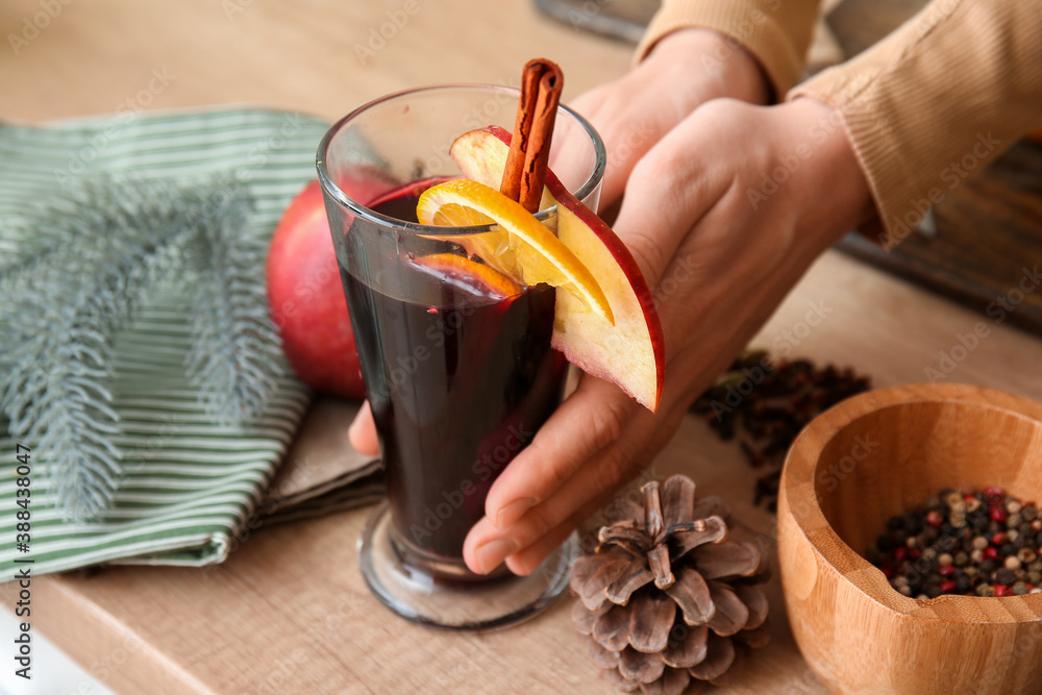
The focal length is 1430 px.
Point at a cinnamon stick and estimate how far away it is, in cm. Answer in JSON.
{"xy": [532, 132], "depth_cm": 33.8}
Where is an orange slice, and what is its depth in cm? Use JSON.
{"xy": [512, 239], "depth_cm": 35.2}
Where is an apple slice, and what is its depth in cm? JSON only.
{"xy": [612, 272], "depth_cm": 34.9}
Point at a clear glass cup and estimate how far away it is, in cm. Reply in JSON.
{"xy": [442, 347], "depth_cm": 38.4}
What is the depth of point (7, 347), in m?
0.481
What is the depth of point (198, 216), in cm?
52.1
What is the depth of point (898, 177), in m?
0.482
